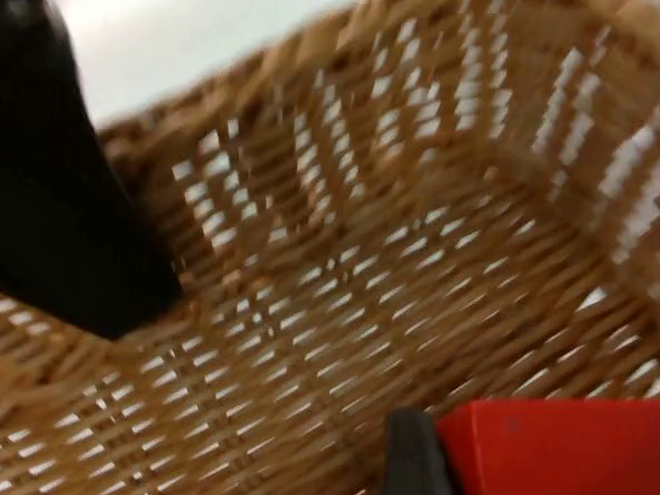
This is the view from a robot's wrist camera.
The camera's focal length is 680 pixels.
(1) distance camera point (x=134, y=76)
Measure in cm. Return JSON.
Solution: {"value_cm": 47.8}
(2) From where the camera is, is point (x=80, y=31) the more distant one compared to point (x=604, y=406)? Return JSON.
Solution: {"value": true}
(3) For this image, determine the depth of point (x=35, y=300). Measure in cm. Return JSON.
Solution: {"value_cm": 15.5}
(4) What is the distance between the camera and point (x=138, y=277)? Measure in cm. Return JSON.
Solution: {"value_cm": 16.7}
(5) Quick one: depth of point (x=6, y=126)? Measure in cm. Return JSON.
Solution: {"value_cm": 13.5}
(6) How far away does point (x=579, y=411) sit from the point where this was shot? Measure in cm. Return JSON.
Solution: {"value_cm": 10.1}
